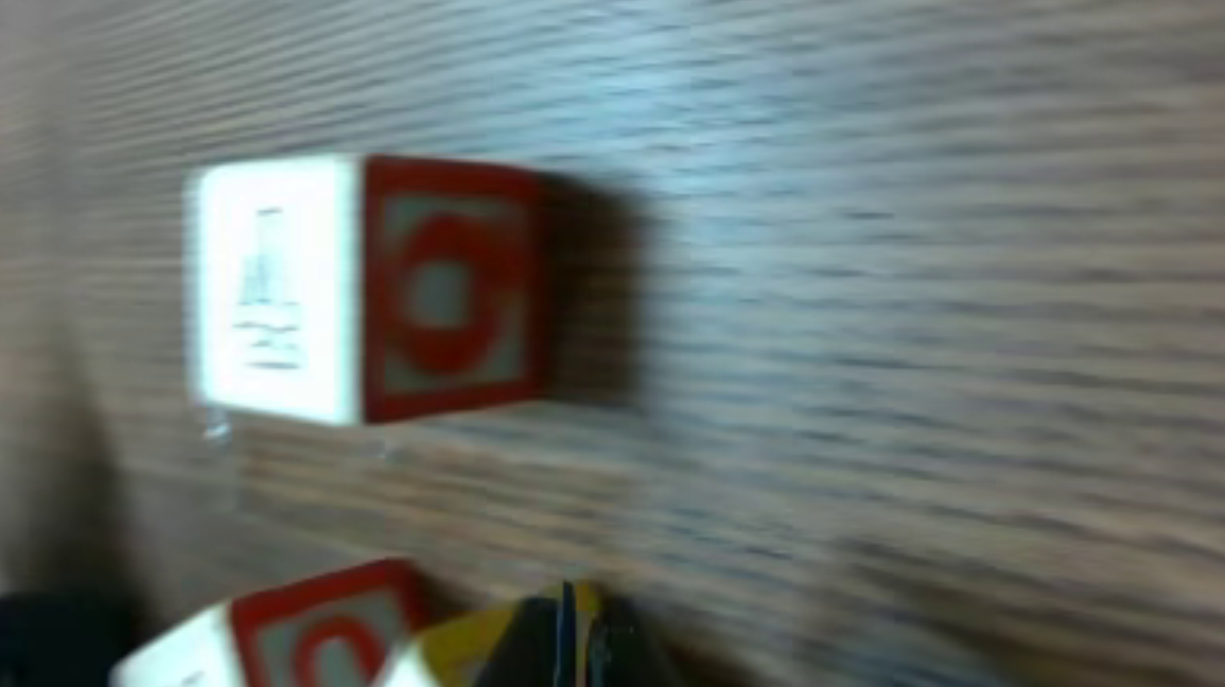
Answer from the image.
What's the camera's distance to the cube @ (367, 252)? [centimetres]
11.0 centimetres.

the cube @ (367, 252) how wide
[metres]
0.028 metres.

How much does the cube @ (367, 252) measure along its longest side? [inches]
1.7 inches.

